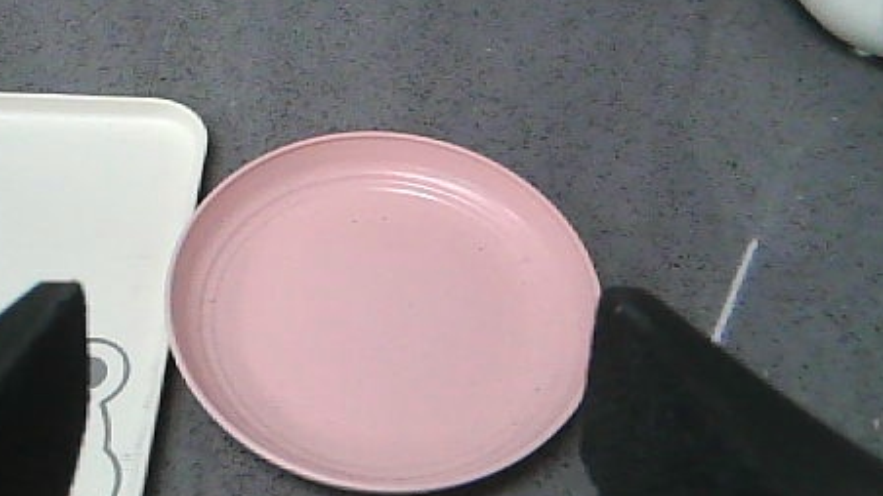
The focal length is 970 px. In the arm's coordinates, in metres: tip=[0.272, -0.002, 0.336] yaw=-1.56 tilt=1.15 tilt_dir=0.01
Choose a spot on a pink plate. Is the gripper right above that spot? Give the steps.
Pink plate: pixel (381, 301)
Going straight down, the gripper lands: below the image
Offset right in the image ~ 0.028 m
Offset up in the image ~ 0.200 m
Image right, in the arm's axes = (cos(yaw), sin(yaw)) = (cos(-1.56), sin(-1.56)) = (0.011, -1.000)
Image up, in the arm's axes = (-sin(yaw), cos(yaw)) = (1.000, 0.011)
Move = offset right * image right + offset up * image up = 0.028 * (0.011, -1.000) + 0.200 * (1.000, 0.011) = (0.200, -0.026) m
Target = tip + move = (0.272, -0.002) + (0.200, -0.026) = (0.472, -0.028) m
Length of the move = sqrt(0.200**2 + (-0.026)**2) = 0.202 m
Lined up (within 0.02 m)? 0.202 >= 0.02, so no
